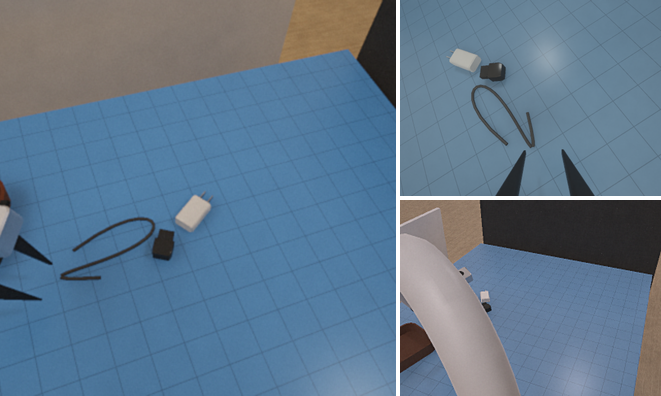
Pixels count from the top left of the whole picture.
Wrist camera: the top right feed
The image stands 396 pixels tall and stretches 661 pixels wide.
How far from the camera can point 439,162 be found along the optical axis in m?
0.248

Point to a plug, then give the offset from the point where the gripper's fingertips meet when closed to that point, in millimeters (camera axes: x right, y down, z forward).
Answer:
[493,71], offset (-75, -104, 77)

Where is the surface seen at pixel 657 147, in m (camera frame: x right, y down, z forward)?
(0.159, 0.062, 0.167)

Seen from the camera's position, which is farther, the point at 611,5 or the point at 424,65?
the point at 424,65

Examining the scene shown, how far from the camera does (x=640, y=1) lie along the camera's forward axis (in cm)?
22.8

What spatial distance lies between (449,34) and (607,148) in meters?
0.361

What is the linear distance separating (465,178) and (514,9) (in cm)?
30.9

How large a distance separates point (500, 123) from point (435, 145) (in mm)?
114

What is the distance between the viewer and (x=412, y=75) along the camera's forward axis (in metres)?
0.321

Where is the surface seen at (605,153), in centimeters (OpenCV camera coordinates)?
(9.8, 7.3, 18.3)

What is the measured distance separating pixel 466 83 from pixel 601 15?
0.864 ft

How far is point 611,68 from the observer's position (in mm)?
211

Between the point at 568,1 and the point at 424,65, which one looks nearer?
the point at 568,1

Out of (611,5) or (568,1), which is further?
(568,1)

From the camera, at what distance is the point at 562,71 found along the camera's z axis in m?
0.233

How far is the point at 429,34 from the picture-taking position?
1.130 ft

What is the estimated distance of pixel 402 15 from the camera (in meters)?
0.391

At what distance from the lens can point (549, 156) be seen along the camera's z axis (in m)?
0.202
